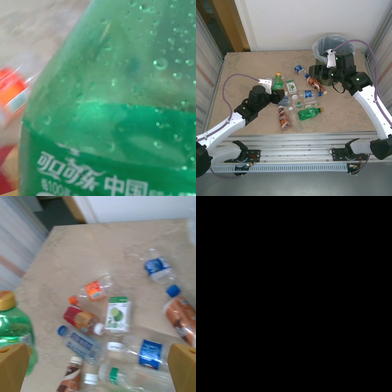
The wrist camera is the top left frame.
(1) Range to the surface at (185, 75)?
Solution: approximately 6.0 cm
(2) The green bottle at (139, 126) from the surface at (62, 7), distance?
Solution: approximately 50.3 cm
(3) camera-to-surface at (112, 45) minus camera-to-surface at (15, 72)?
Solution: approximately -23.9 cm
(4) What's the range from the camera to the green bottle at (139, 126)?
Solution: approximately 5.3 cm
